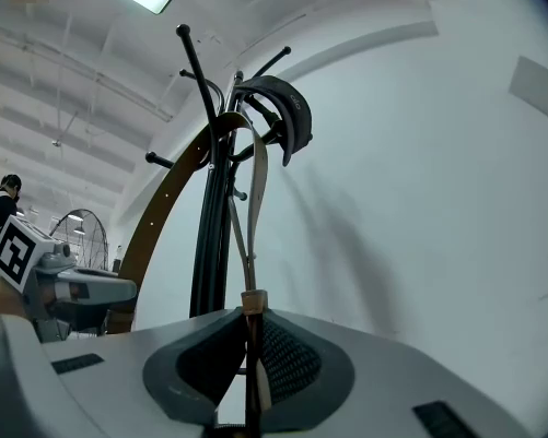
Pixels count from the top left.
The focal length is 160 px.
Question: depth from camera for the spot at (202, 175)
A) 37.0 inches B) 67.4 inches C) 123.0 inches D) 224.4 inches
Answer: A

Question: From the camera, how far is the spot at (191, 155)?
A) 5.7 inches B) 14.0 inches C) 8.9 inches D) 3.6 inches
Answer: C

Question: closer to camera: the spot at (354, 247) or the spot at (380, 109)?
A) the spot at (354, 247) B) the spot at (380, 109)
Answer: A

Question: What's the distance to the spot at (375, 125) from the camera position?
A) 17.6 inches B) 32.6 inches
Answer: A

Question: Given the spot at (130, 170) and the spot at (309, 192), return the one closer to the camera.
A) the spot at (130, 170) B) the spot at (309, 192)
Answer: B

